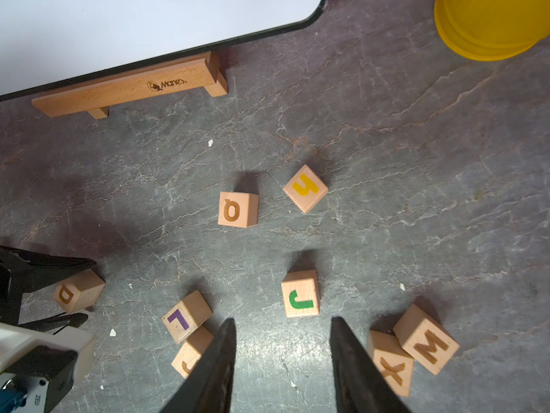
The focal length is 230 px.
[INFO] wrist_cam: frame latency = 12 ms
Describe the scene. Several light-wood letter blocks are scattered on a dark grey, stone-like surface. A white board with a dark edge, a wooden stand and a yellow object are along the top. Dark gripper fingers reach in from the bottom, and another gripper is at the left edge around a block.
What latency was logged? 12 ms
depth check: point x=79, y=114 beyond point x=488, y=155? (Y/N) Y
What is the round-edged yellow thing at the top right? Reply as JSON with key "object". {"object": "yellow round item, possibly a bowl or cup, partly out of view"}
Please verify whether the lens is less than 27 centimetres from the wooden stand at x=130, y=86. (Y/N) Y
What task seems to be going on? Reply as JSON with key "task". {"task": "picking up or arranging wooden letter blocks with robot grippers"}
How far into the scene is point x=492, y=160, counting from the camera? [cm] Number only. 19.3
